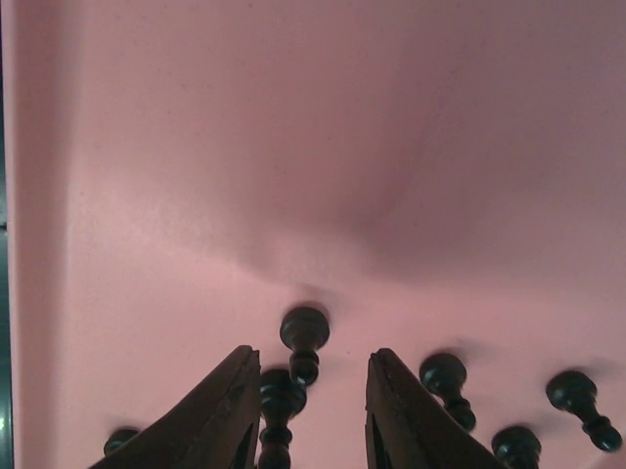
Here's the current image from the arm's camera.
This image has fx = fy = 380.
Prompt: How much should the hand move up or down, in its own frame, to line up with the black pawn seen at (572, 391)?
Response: Down 3 cm

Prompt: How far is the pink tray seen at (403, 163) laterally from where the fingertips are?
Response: Right 2 cm

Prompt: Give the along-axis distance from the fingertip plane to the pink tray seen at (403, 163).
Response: 3 cm

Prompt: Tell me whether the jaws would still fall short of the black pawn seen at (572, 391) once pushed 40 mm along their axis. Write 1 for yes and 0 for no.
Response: 0

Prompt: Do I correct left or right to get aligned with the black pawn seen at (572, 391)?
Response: Right

